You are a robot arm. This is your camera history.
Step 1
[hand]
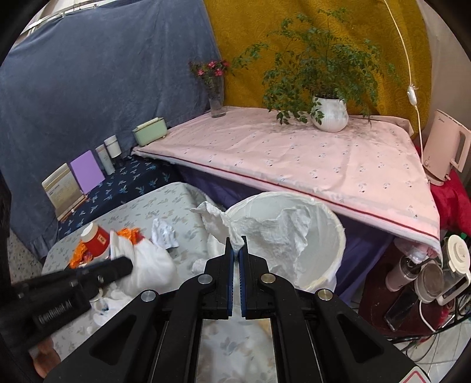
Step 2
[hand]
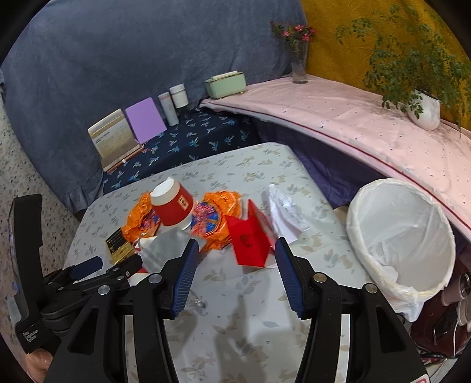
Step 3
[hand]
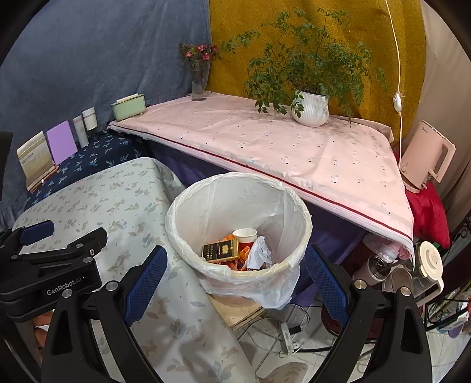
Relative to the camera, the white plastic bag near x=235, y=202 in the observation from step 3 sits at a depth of 0.446 m.
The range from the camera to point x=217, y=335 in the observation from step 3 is 0.176 m.
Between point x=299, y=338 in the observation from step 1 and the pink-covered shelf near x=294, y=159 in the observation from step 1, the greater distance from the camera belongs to the pink-covered shelf near x=294, y=159 in the observation from step 1.
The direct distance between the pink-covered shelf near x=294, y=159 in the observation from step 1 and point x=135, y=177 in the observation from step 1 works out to 0.720 m.
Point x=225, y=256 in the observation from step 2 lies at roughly 0.267 m from the camera.
